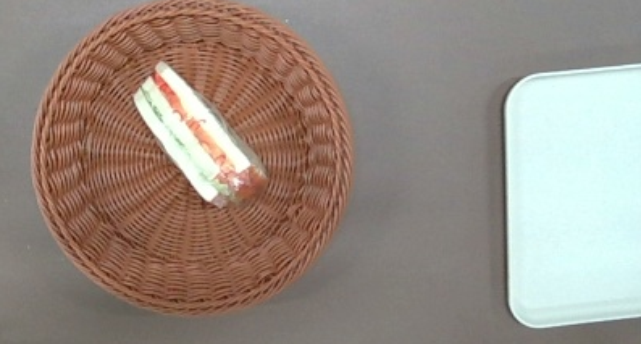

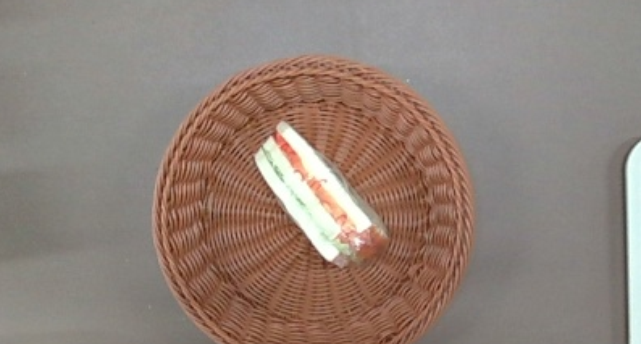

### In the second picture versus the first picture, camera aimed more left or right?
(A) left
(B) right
(A) left

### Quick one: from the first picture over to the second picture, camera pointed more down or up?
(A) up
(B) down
(A) up

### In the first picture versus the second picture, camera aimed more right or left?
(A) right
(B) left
(A) right

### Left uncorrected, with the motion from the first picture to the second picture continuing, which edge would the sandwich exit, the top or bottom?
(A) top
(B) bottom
(B) bottom

